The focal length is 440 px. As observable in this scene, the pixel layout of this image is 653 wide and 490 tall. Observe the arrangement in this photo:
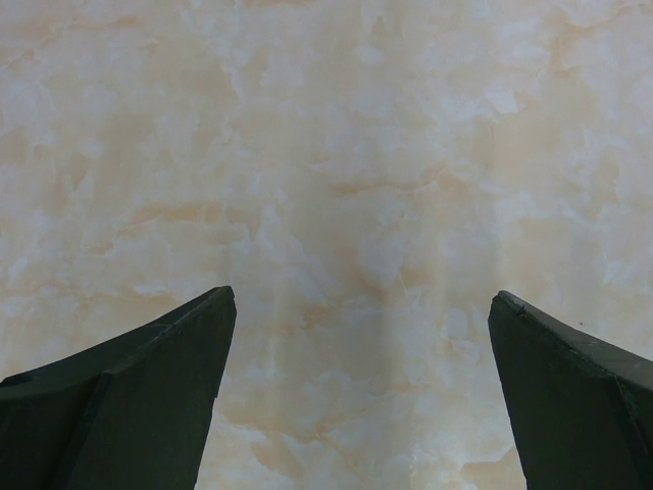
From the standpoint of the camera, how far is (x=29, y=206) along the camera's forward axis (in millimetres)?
268

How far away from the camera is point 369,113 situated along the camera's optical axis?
0.255 m

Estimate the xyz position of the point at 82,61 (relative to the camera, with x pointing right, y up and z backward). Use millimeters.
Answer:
(-152, 115, -285)

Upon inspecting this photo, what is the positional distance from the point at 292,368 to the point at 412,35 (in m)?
0.205

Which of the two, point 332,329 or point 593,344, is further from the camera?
point 332,329

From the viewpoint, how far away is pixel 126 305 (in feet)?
0.818

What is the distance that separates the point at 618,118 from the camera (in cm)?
23.6

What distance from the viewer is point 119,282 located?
0.828ft

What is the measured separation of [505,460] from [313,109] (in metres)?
0.214

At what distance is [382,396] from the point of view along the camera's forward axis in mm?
223

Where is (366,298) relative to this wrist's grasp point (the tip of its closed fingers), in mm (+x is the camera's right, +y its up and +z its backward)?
(11, -9, -85)

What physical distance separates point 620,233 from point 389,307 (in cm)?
13.0

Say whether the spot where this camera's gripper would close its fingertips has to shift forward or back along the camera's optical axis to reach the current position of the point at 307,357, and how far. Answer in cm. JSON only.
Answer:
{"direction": "forward", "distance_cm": 8.3}

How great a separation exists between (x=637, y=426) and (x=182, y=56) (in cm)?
29.0

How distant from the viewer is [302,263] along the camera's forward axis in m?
0.242

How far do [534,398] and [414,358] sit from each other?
0.394 ft

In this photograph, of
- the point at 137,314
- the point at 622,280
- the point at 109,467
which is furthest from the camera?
the point at 137,314

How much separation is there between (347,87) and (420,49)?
5.0cm

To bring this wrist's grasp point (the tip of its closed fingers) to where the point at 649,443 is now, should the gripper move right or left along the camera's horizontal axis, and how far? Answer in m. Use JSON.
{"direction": "right", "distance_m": 0.039}

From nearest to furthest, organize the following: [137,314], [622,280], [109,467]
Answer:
1. [109,467]
2. [622,280]
3. [137,314]

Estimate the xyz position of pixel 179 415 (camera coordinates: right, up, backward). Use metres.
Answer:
(-0.035, -0.041, -0.108)

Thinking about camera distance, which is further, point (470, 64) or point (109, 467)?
point (470, 64)

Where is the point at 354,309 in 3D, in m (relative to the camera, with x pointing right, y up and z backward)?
(0.015, -0.034, -0.233)

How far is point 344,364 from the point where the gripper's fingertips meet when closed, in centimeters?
9.0

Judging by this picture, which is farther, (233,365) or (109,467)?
(233,365)

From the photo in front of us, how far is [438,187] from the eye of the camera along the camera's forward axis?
0.791 ft

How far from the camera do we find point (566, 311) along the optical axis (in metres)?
0.219
